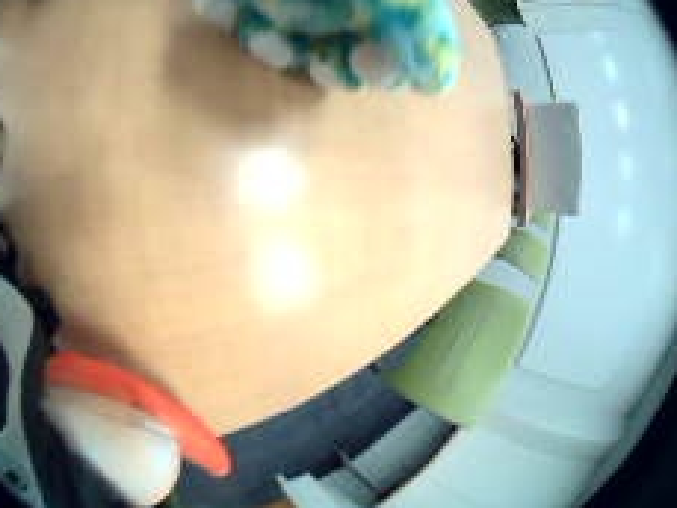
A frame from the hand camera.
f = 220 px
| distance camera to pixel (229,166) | 6.2 cm |
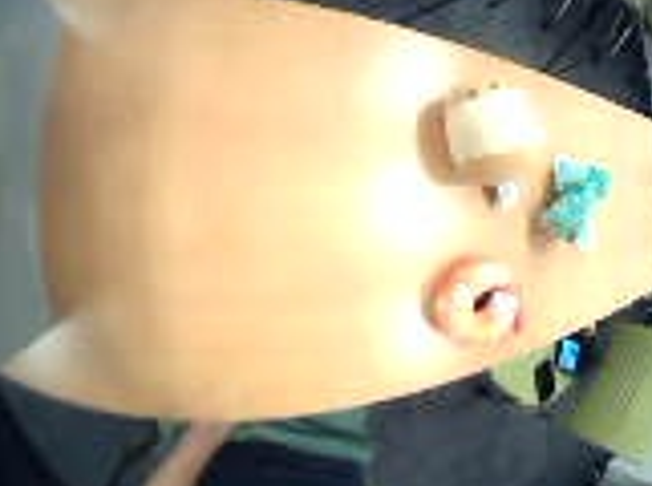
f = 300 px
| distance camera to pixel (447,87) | 31.7 cm |
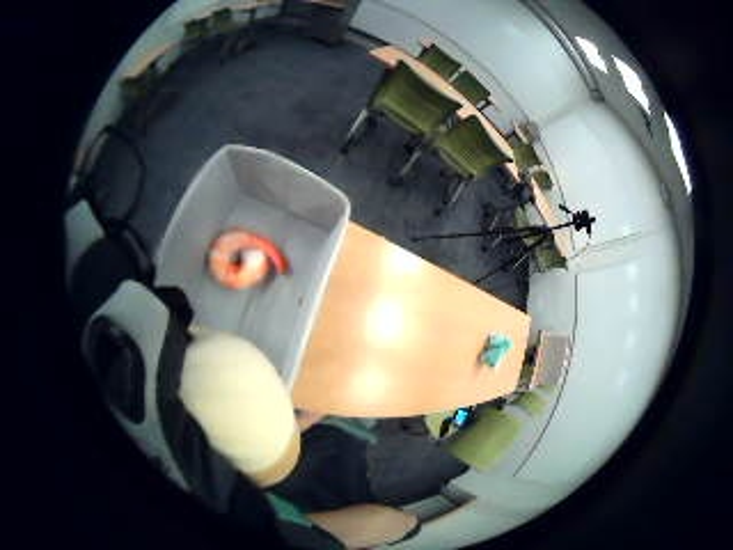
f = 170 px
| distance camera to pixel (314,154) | 117.4 cm |
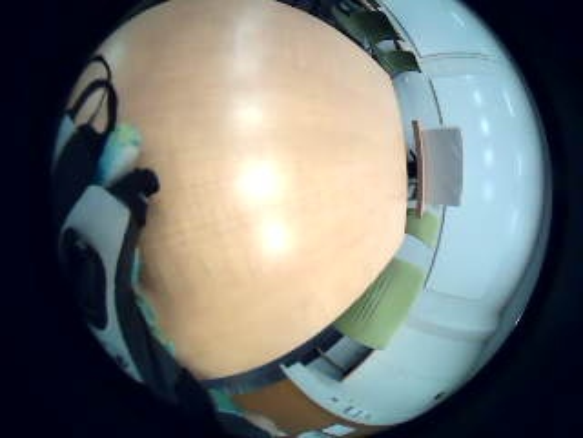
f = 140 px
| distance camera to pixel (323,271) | 10.1 cm |
